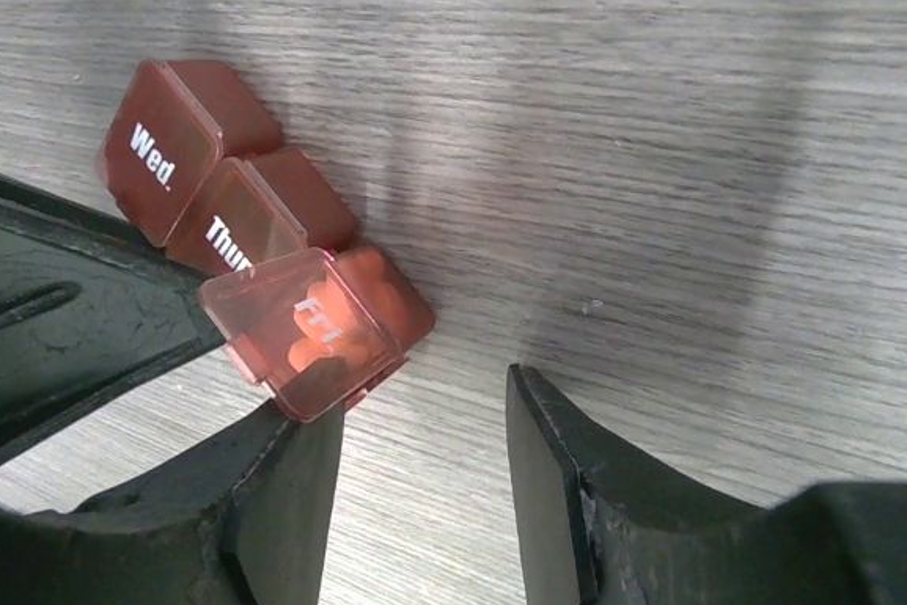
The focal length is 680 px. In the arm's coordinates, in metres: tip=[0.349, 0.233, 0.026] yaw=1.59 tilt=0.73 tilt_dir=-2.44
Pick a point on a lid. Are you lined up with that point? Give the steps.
Lid: pixel (319, 315)
Spot straight below the gripper: (449, 354)
Offset right in the image ~ -0.010 m
Offset up in the image ~ 0.020 m
Image right, in the arm's axes = (cos(yaw), sin(yaw)) = (cos(1.59), sin(1.59)) = (-0.019, 1.000)
Image up, in the arm's axes = (-sin(yaw), cos(yaw)) = (-1.000, -0.019)
Move = offset right * image right + offset up * image up = -0.010 * (-0.019, 1.000) + 0.020 * (-1.000, -0.019) = (-0.020, -0.010) m
Target = tip + move = (0.349, 0.233) + (-0.020, -0.010) = (0.329, 0.223) m
Distance to move = sqrt((-0.020)**2 + (-0.010)**2) = 0.022 m
Lined up (within 0.02 m)? 0.022 >= 0.02, so no
